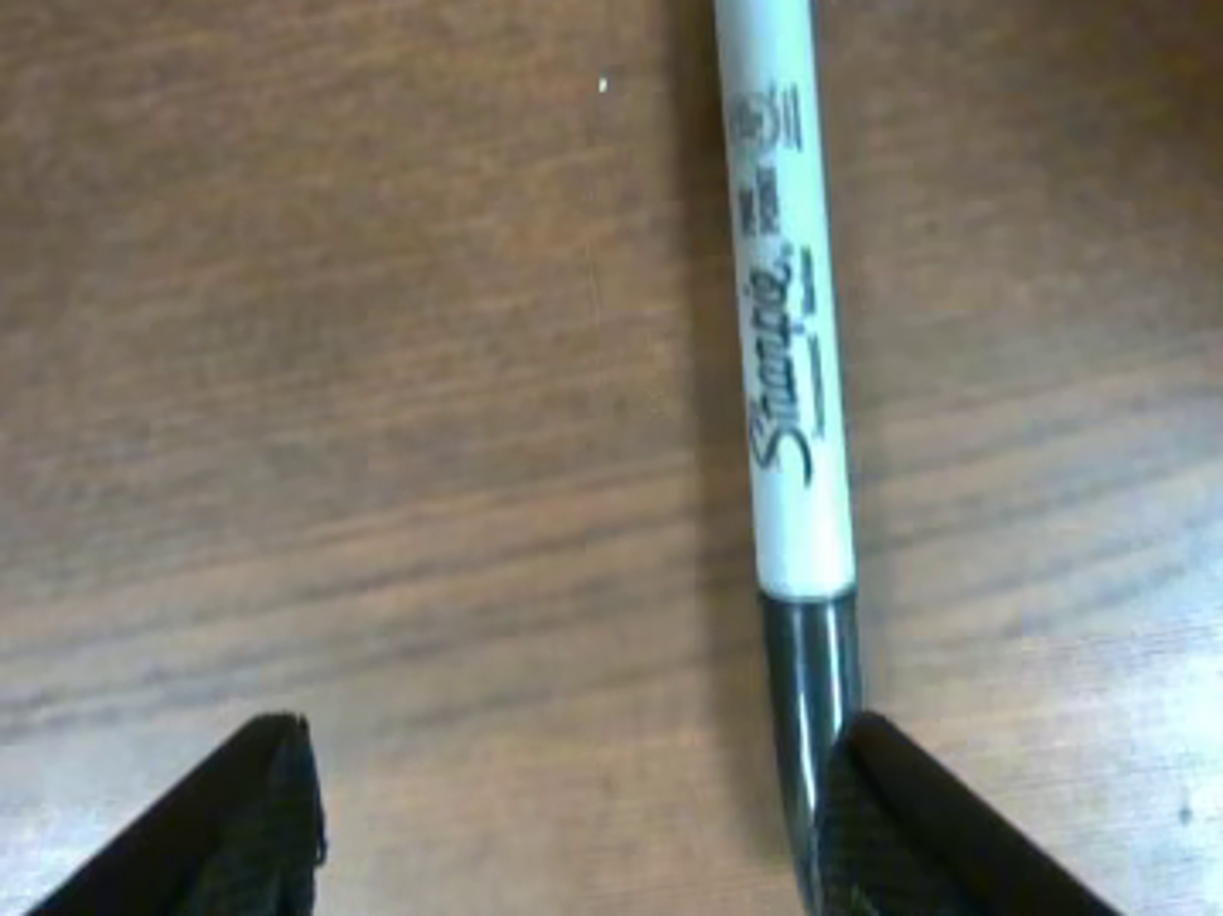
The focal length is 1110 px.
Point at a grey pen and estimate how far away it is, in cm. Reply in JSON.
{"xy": [764, 8], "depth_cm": 12.7}
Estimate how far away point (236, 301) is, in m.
0.143
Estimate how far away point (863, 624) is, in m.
0.151
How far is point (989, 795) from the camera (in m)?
0.155
